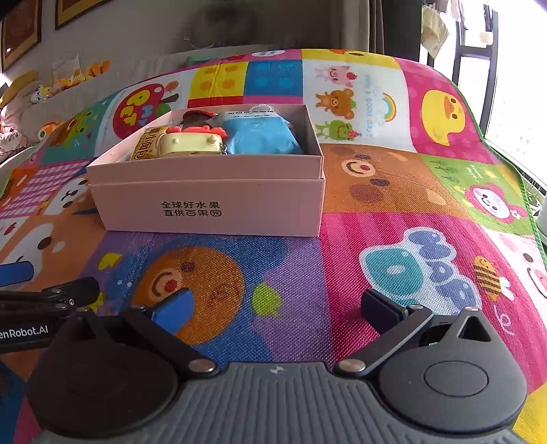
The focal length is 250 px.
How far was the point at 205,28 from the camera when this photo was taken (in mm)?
864

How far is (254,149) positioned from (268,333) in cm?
13.9

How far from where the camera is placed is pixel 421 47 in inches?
28.48

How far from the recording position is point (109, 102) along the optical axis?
16.08 inches

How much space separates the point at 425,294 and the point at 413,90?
41.4cm

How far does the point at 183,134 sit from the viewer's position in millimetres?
176

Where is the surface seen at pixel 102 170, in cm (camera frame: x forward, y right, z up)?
(16.8, -14.2, 4.9)

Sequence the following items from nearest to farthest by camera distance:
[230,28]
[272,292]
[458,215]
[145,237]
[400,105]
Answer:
[272,292] → [145,237] → [458,215] → [400,105] → [230,28]

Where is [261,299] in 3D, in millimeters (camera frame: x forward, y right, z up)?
(157, -9, -43)

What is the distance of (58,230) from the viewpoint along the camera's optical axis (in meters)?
0.211

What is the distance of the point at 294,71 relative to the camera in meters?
0.387

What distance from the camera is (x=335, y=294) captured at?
0.519 ft

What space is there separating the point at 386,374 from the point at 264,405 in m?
0.030

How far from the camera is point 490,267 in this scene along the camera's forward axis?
167 mm

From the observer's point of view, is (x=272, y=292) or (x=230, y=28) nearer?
(x=272, y=292)

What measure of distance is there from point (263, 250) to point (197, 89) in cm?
35.7

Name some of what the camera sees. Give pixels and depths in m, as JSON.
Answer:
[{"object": "pale yellow toy", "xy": [190, 145], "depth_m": 0.177}, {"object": "blue pouch", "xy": [260, 135], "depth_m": 0.204}]

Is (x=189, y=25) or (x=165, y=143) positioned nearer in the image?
(x=165, y=143)
